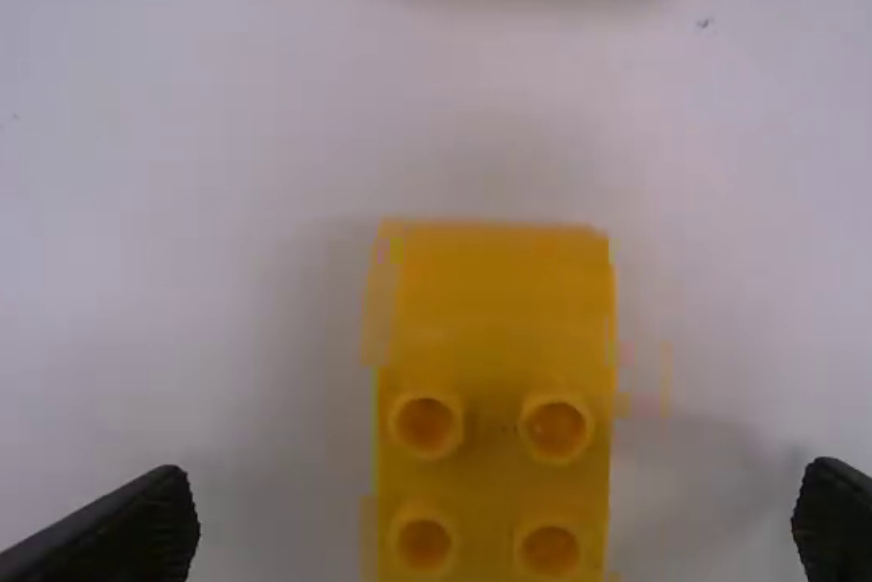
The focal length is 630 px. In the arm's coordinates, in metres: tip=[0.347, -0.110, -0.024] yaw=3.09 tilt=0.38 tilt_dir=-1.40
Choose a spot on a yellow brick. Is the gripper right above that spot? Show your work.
Yellow brick: at (495, 311)
Going straight down, the gripper lands at: (497, 497)
Gap right in the picture ≈ 0.000 m
Gap up in the picture ≈ 0.030 m
Picture right, in the arm's axes = (cos(yaw), sin(yaw)) = (cos(3.09), sin(3.09)) = (-0.999, 0.052)
Picture up, in the arm's axes = (-sin(yaw), cos(yaw)) = (-0.052, -0.999)
Move = gap right · picture right + gap up · picture up = 0.000 · (-0.999, 0.052) + 0.030 · (-0.052, -0.999) = (-0.002, -0.030) m
Target = tip + move = (0.347, -0.110) + (-0.002, -0.030) = (0.345, -0.140) m
Length of the move = √((-0.002)² + (-0.030)²) = 0.030 m
Lined up (within 0.02 m)? 0.030 ≥ 0.02, so no
